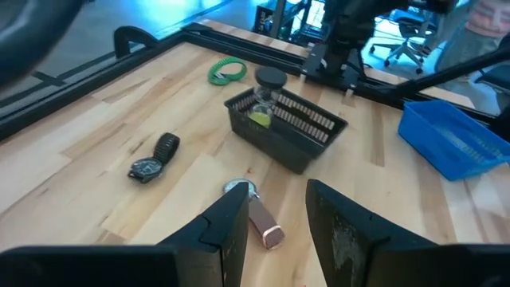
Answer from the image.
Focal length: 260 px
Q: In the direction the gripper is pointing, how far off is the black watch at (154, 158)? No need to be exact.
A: Approx. 20 cm.
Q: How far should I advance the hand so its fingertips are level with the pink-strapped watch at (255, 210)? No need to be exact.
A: 15 cm more.
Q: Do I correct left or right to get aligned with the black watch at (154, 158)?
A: That's left.
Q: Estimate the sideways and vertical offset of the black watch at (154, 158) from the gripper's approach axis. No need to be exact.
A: To center the black watch at (154, 158) on the tool axis, the gripper moves 14 cm to the left and 7 cm down.
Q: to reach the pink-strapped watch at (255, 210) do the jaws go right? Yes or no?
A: No
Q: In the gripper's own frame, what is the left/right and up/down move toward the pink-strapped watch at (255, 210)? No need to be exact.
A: Move the gripper 1 cm to the left and 11 cm down.
